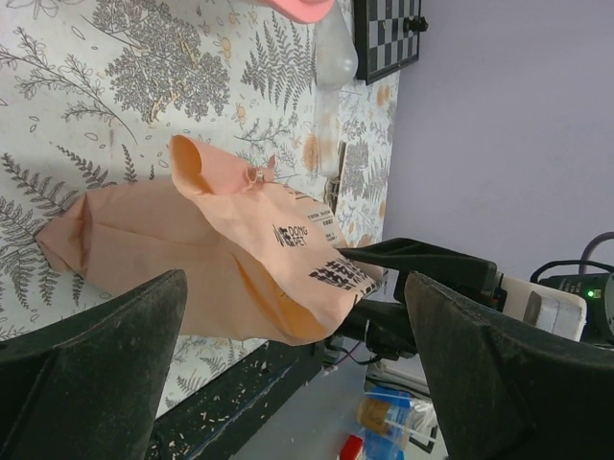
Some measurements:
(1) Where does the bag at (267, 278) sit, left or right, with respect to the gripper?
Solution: Easy: left.
